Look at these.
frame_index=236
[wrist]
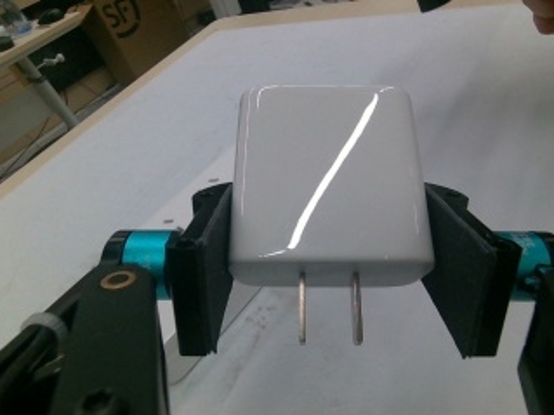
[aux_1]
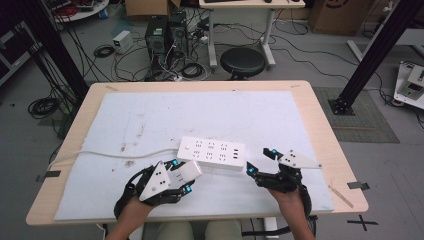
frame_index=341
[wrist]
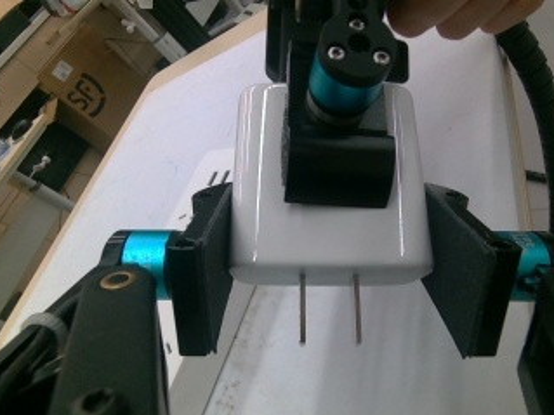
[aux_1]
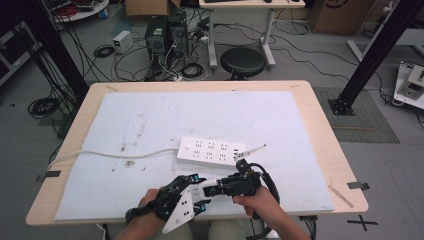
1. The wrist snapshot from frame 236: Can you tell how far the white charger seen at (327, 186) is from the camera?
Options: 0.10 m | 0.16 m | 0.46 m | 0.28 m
0.10 m
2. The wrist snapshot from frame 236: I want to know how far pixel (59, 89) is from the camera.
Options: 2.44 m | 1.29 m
2.44 m
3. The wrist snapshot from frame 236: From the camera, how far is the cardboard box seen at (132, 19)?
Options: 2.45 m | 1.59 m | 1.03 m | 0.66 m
2.45 m
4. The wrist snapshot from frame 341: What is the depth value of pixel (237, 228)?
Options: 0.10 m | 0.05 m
0.10 m
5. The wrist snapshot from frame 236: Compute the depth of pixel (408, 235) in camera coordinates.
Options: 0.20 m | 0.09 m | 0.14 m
0.09 m
